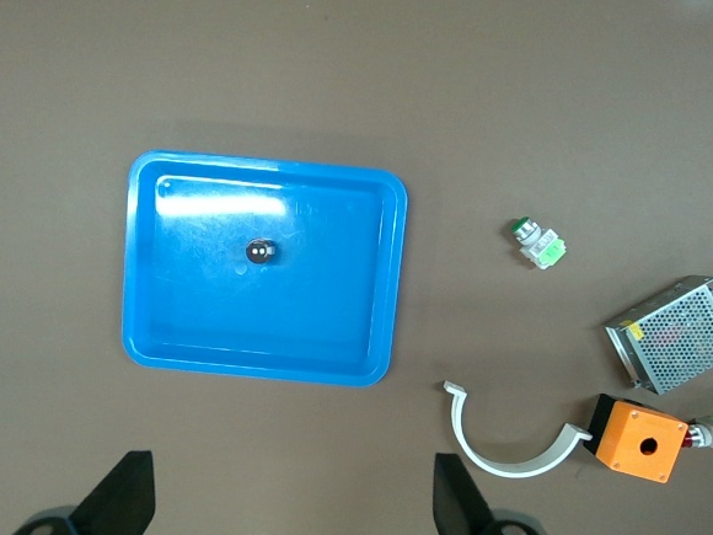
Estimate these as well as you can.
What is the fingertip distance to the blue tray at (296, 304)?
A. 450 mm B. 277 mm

A.

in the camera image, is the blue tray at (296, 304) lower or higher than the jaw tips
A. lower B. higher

B.

